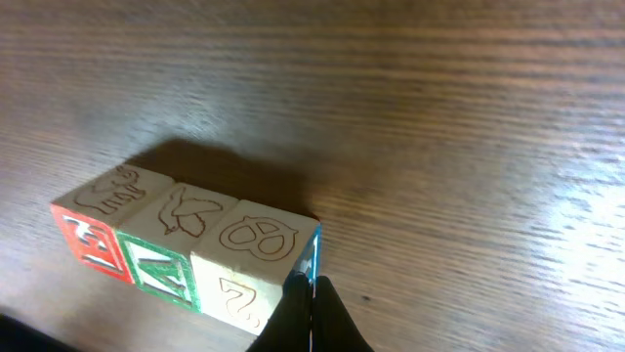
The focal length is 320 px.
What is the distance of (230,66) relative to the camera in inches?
3.57

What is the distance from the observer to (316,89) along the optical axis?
0.277 feet

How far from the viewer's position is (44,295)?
26.3cm

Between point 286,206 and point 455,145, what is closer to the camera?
point 455,145

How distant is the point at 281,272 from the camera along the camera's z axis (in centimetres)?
8.8

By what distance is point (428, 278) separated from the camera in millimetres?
102

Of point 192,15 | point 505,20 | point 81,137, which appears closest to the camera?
point 505,20

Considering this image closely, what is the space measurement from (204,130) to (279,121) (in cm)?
2.9

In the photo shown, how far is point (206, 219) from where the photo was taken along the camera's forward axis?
10.6 cm

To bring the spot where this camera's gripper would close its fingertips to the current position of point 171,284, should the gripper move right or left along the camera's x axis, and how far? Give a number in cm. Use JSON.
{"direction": "left", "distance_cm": 4.5}

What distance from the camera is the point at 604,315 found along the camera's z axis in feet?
0.28

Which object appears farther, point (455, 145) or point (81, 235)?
point (81, 235)

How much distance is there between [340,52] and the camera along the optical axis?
0.08m

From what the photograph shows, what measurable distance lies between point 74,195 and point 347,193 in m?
0.10

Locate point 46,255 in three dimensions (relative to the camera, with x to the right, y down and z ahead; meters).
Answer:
(-0.182, 0.056, 0.217)

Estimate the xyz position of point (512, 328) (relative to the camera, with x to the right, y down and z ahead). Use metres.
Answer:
(0.064, 0.048, 0.099)

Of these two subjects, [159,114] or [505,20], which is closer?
[505,20]

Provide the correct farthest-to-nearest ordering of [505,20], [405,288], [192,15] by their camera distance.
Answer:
[405,288] → [192,15] → [505,20]

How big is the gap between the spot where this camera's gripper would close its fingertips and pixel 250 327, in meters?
0.02

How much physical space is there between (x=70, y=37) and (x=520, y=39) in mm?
135

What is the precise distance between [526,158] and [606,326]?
0.06 m

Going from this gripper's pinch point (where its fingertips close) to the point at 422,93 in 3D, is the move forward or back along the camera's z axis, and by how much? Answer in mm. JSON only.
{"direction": "back", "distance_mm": 20}

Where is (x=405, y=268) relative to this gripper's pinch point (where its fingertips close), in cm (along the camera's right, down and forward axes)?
(3.2, -0.4, 0.9)

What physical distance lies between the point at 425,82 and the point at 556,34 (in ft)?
0.08

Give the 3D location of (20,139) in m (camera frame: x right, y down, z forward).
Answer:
(-0.143, -0.018, 0.155)

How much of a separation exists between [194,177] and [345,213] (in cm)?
5.9

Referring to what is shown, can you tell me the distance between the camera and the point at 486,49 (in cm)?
6.6
